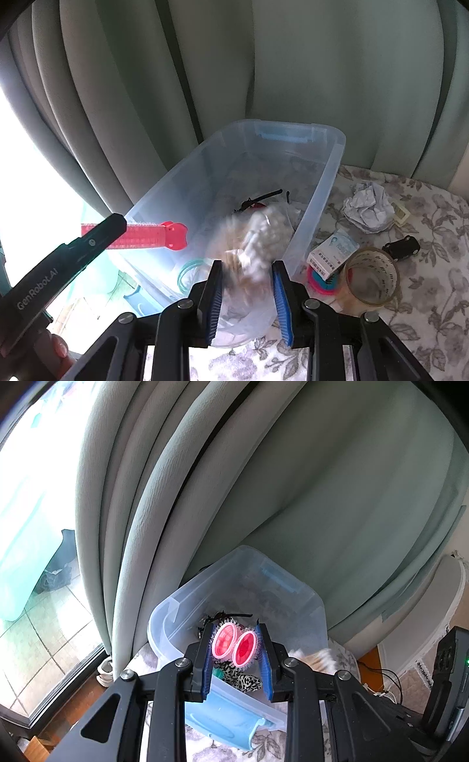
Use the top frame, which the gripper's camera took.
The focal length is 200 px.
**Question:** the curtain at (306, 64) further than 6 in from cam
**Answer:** Yes

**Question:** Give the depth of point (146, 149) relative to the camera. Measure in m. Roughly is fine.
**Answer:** The camera is separated from point (146, 149) by 0.27 m.

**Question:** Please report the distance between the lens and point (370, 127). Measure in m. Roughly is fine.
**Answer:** The distance between the lens and point (370, 127) is 0.31 m.

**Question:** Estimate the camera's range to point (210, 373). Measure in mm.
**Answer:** In camera coordinates, point (210, 373) has a depth of 189 mm.

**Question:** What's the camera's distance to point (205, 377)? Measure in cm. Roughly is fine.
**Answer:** In this image, the depth of point (205, 377) is roughly 18 cm.

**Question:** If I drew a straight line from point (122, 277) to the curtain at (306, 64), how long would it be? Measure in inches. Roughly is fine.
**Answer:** The actual distance between point (122, 277) and the curtain at (306, 64) is close to 48 in.

